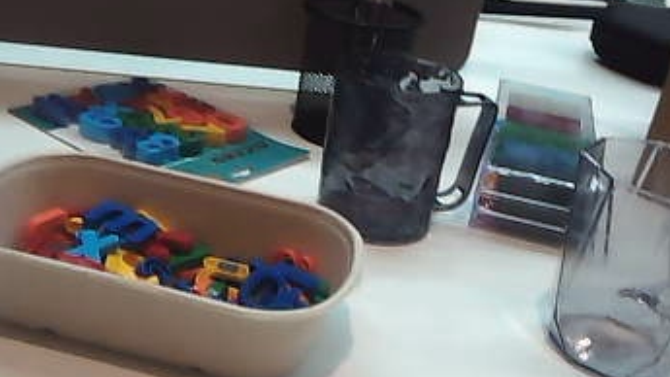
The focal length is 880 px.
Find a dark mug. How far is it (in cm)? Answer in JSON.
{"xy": [397, 102], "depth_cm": 49.1}
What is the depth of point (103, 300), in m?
0.372
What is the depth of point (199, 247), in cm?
45.5
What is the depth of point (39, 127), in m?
0.610
